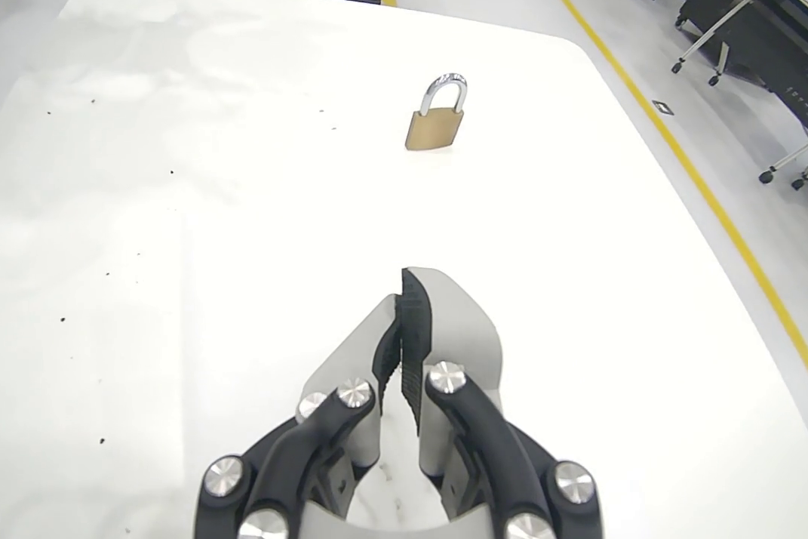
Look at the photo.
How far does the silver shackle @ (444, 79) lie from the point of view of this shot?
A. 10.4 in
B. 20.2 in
A

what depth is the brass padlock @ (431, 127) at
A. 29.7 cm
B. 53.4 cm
A

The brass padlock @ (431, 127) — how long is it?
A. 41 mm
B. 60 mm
B

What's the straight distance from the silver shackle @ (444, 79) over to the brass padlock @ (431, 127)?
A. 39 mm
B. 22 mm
A

